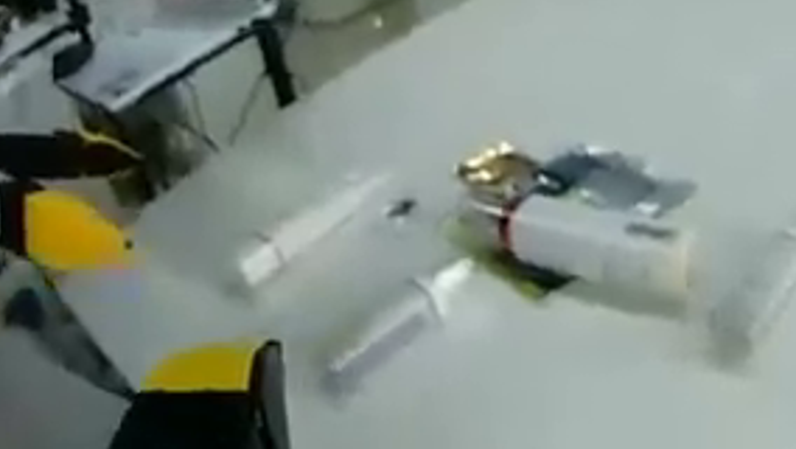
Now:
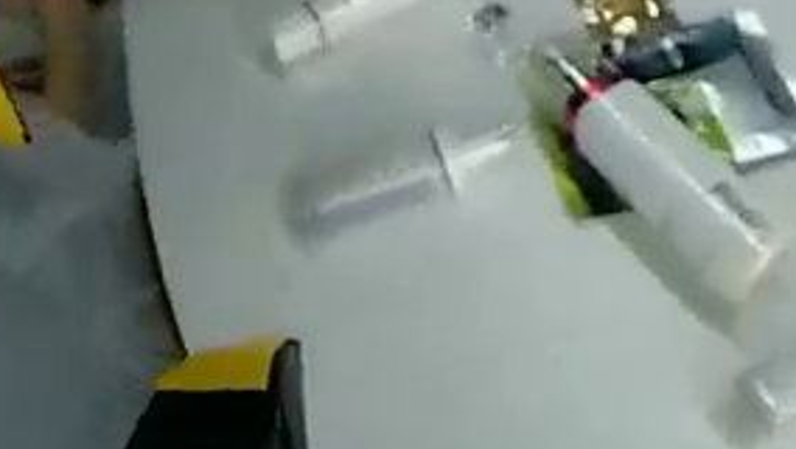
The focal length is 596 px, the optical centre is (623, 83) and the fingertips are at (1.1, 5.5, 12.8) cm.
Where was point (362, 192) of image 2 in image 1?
[368, 342]
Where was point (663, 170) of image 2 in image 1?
[586, 239]
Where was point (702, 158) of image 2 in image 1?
[610, 218]
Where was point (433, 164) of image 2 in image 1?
[419, 298]
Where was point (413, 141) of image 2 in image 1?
[394, 293]
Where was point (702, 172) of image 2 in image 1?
[614, 225]
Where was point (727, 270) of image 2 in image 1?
[662, 276]
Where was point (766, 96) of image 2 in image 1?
[632, 182]
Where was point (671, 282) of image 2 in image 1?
[626, 306]
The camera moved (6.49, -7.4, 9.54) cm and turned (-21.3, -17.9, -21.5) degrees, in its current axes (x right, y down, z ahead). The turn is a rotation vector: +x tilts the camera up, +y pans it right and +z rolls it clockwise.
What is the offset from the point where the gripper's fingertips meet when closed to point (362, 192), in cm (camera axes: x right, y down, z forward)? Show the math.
Match in image 1: (368, 342)
Lens distortion: too large to triangulate
Depth ≈ 26.9 cm
Right of the camera ≈ -12.8 cm
Down from the camera ≈ 5.4 cm
From the fingertips = (right, down, depth) − fingertips = (-12.8, 5.4, 26.9) − (1.1, 5.5, 12.8) = (-13.9, -0.1, 14.1) cm
Would closing now pinch that exact spot? no
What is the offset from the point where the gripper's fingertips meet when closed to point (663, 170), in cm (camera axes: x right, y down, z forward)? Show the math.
Match in image 1: (586, 239)
Lens distortion: small
With the camera's turn undone = (586, 239) rotated by (21.3, 17.9, 21.5) degrees = (758, 29)
Shift in y = 29 − 170 = -141 px
Pixels from centre = 29 − 83 = -54 px
Depth = (focal length × move down − pixels from centre × move ahead) ÷ shift = (596 × (-7.4) − (-54) × 9.54) ÷ (-141) = (-4410.4 − (-515.16)) ÷ (-141) = -3895.24 ÷ (-141) = 27.6 cm
Right of the camera = (x − centre x) × depth ÷ focal length = (663 − 623) × 27.6 ÷ 596 = 1.9 cm
Down from the camera = (y − centre y) × depth ÷ focal length = (170 − 83) × 27.6 ÷ 596 = 4.0 cm
From the fingertips = (right, down, depth) − fingertips = (1.9, 4.0, 27.6) − (1.1, 5.5, 12.8) = (0.8, -1.5, 14.8) cm
Would closing now pinch that exact spot? no
